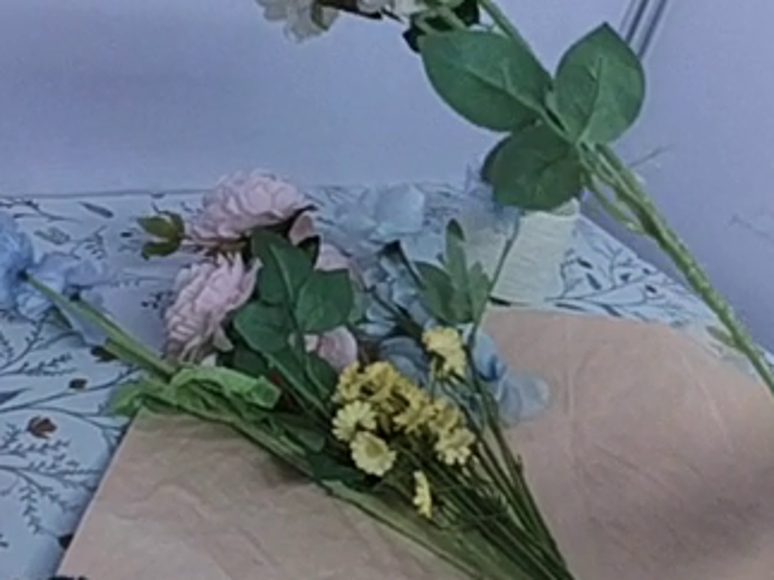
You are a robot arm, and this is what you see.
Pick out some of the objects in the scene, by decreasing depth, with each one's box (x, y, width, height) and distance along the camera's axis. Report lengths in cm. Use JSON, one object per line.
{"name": "blue artificial flower", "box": [379, 336, 50, 50], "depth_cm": 48.8}
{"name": "pink artificial flower", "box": [307, 328, 52, 43], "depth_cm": 45.6}
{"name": "pink artificial flower", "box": [187, 170, 125, 79], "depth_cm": 44.5}
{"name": "blue artificial flower", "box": [14, 252, 89, 69], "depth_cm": 43.3}
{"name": "yellow artificial flower", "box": [427, 398, 40, 38], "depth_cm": 42.2}
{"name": "yellow artificial flower", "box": [424, 326, 43, 53], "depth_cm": 42.2}
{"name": "pink artificial flower", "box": [165, 254, 94, 108], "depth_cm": 42.1}
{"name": "yellow artificial flower", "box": [434, 427, 40, 40], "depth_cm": 40.4}
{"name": "yellow artificial flower", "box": [333, 400, 43, 43], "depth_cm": 40.0}
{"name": "yellow artificial flower", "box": [350, 431, 45, 46], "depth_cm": 39.4}

